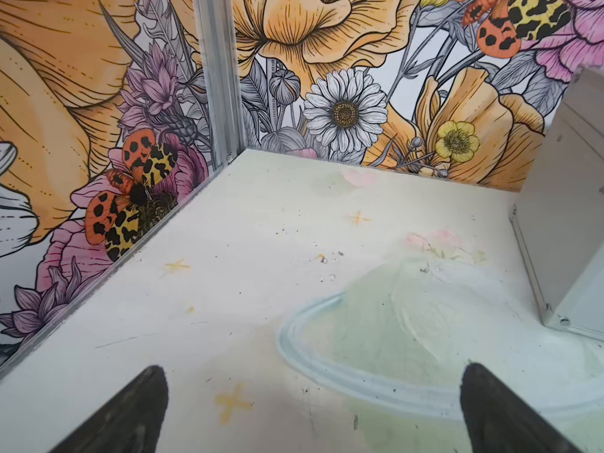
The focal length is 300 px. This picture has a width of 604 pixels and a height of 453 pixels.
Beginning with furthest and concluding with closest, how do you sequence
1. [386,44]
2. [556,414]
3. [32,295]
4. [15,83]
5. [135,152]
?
[386,44], [135,152], [32,295], [15,83], [556,414]

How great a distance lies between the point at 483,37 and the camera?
0.35 m

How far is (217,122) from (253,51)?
0.12 meters

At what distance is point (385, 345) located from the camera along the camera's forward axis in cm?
23.1

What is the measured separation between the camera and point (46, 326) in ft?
0.99

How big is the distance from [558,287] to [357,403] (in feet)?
0.59

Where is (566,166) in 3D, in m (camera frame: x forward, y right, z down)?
(0.247, 0.227, -0.048)

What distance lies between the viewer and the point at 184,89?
0.42 metres

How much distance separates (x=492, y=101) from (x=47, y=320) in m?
0.55

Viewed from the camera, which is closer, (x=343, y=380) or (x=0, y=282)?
(x=343, y=380)

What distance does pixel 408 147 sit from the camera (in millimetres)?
452

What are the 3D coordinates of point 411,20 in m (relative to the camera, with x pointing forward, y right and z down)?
(0.365, 0.139, -0.244)

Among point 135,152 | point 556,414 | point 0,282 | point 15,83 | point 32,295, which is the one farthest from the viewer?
point 135,152

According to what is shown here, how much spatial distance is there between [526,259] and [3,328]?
0.47m

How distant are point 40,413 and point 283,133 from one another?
0.42 meters

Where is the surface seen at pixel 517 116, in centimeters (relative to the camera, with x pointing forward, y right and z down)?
(38.1, 28.6, -13.7)

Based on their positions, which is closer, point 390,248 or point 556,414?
point 556,414

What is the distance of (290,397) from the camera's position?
20.4 centimetres

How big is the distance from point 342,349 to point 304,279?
0.07m

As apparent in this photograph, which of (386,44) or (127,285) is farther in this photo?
(386,44)

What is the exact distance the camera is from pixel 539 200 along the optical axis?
0.28 m

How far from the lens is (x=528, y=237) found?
295mm

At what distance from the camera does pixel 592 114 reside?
8.74 inches
